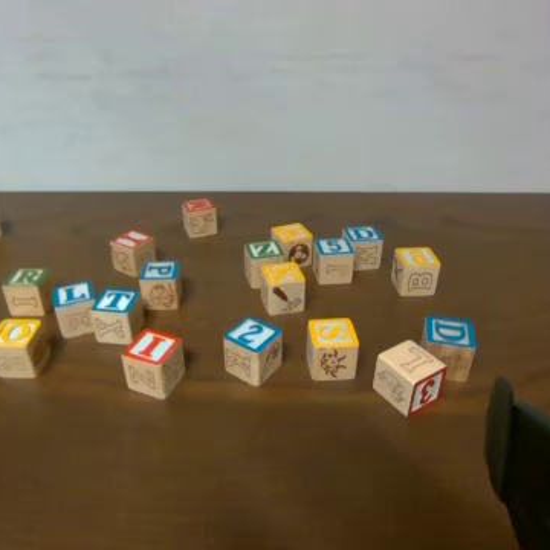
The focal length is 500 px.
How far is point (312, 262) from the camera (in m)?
0.45
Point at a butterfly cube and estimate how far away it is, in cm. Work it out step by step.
Pixel: (254, 338)
Edges: (241, 379), (263, 322)
Span in pixels = sqrt((263 - 241)**2 + (379 - 322)**2) = 61 px
Actual span ~ 4.1 cm
Distance from the camera = focal length * actual span / span in pixels = 500 * 4.1 / 61 = 33.6 cm
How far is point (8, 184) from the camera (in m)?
0.65
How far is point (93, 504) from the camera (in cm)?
26.4
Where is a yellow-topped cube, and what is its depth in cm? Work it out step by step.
Pixel: (332, 338)
Edges: (333, 318), (333, 379)
Span in pixels = 379 - 318 = 61 px
Actual span ~ 4.1 cm
Distance from the camera = focal length * actual span / span in pixels = 500 * 4.1 / 61 = 33.6 cm
